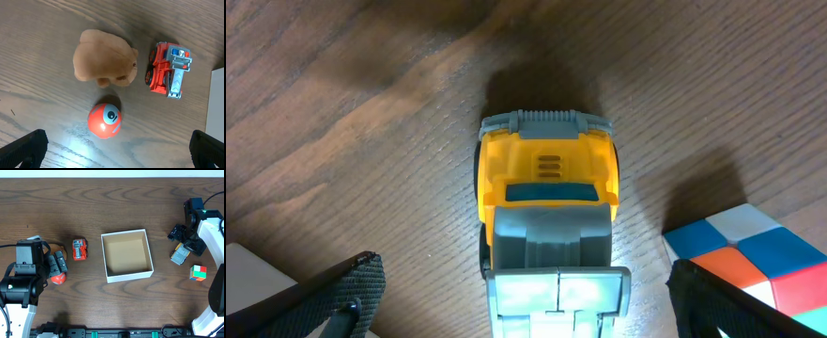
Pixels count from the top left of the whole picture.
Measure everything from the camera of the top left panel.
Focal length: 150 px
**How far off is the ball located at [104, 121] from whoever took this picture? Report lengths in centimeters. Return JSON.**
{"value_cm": 23.5}

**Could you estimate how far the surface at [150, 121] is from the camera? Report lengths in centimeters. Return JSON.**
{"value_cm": 29.4}

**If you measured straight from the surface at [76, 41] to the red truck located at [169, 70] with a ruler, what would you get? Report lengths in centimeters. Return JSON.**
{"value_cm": 18.6}

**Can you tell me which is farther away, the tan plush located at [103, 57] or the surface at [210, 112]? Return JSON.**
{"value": "surface at [210, 112]"}

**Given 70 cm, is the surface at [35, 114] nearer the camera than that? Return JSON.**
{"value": true}

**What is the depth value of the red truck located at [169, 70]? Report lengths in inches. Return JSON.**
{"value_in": 9.5}

